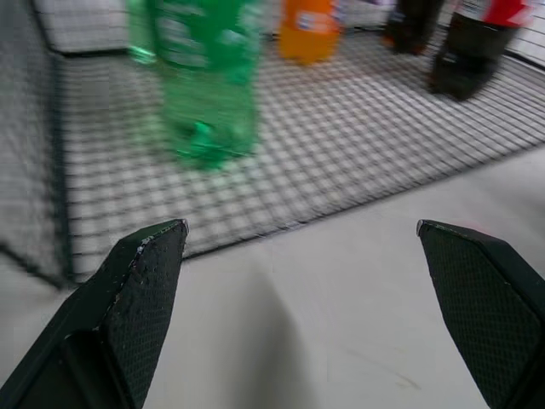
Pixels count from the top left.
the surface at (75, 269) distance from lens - 16 centimetres
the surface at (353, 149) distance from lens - 25 centimetres
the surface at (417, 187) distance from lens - 22 centimetres
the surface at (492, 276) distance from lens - 7 centimetres
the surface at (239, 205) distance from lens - 20 centimetres
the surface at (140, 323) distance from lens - 7 centimetres
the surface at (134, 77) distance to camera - 31 centimetres
